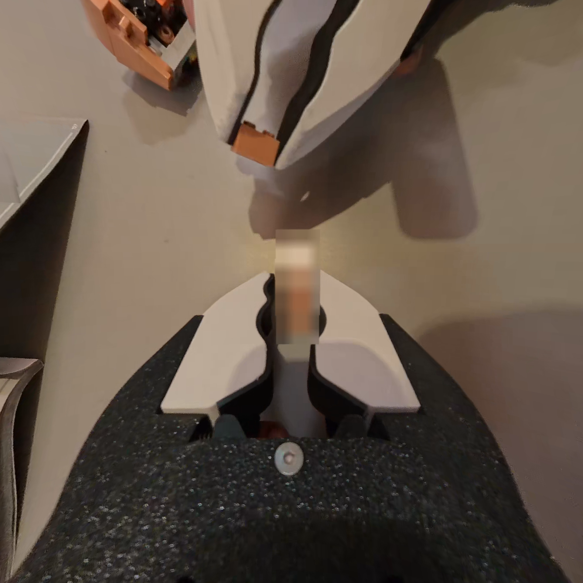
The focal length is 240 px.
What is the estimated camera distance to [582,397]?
0.135 metres

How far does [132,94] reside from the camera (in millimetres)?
163

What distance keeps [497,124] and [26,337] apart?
31.8 cm

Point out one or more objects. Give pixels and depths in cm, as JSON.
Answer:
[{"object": "booklet", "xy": [28, 164], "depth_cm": 14.2}]

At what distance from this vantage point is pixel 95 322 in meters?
0.147

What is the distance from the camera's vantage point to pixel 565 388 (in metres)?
0.135

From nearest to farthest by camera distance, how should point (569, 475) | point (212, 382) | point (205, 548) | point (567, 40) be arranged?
point (205, 548) → point (212, 382) → point (569, 475) → point (567, 40)

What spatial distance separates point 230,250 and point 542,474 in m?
0.212

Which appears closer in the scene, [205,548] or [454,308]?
[205,548]

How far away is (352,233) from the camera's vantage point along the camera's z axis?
149 mm

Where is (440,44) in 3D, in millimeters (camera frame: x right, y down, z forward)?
(97, -161, 160)

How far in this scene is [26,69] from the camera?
167 mm

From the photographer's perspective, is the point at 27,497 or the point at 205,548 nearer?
the point at 205,548

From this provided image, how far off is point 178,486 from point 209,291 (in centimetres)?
11.2

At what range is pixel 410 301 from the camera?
14.4cm

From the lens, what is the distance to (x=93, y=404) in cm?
14.2

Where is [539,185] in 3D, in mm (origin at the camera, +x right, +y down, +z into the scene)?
(150, -65, 148)

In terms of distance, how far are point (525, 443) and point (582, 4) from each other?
0.914 feet
